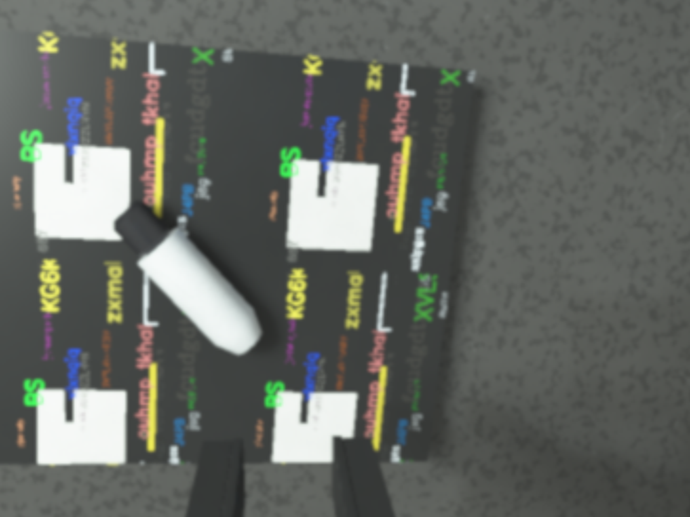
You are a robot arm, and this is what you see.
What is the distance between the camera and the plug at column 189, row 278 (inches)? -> 6.9 inches.
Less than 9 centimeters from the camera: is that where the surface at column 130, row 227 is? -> No.
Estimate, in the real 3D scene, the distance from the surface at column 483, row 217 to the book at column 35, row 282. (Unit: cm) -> 14.9 centimeters.
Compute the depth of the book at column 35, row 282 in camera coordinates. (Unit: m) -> 0.180 meters.
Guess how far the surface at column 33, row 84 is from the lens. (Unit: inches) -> 6.7 inches.
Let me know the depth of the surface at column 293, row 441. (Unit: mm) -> 209 millimeters.
